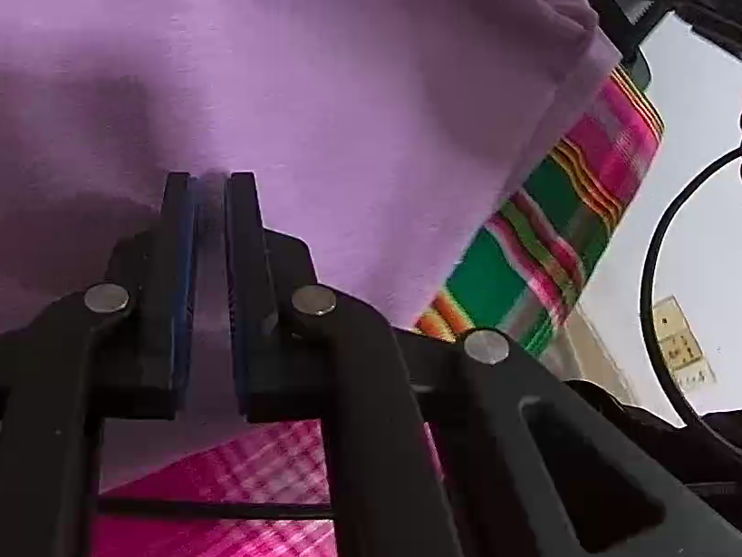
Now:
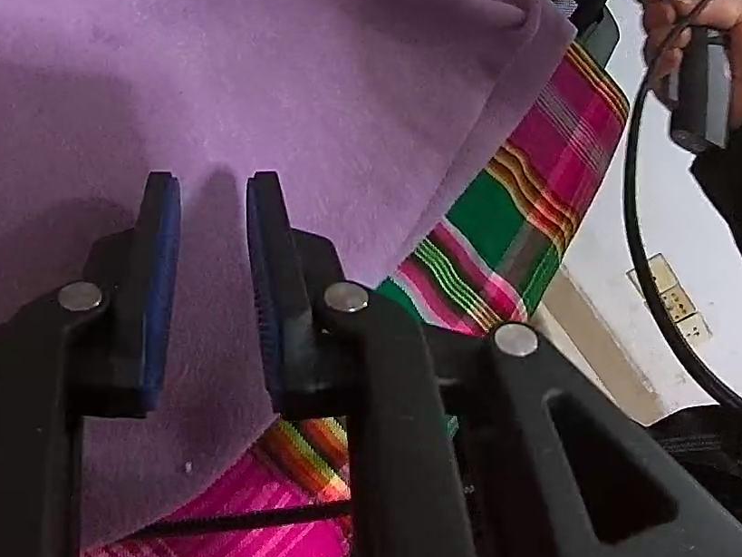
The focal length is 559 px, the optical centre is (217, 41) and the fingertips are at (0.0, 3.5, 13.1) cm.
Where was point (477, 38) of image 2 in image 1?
[547, 50]
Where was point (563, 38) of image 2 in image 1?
[610, 62]
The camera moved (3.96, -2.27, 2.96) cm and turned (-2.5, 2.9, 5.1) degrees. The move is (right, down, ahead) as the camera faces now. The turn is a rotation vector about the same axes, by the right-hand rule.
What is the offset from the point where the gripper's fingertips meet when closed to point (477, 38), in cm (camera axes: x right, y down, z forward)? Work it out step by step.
Same point in image 1: (547, 50)
Lens distortion: too large to triangulate
Depth ≈ 22.5 cm
Right of the camera ≈ 11.3 cm
Down from the camera ≈ -0.1 cm
From the fingertips = (right, down, depth) - fingertips = (11.3, -0.1, 22.5) - (0.0, 3.5, 13.1) = (11.3, -3.6, 9.4) cm
Between the fingers? no
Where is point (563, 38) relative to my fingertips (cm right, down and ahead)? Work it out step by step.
Same point in image 1: (610, 62)
Lens distortion: too large to triangulate
Depth ≈ 29.0 cm
Right of the camera ≈ 20.8 cm
Down from the camera ≈ -0.2 cm
From the fingertips = (right, down, depth) - fingertips = (20.8, -0.2, 29.0) - (0.0, 3.5, 13.1) = (20.8, -3.7, 15.9) cm
Between the fingers? no
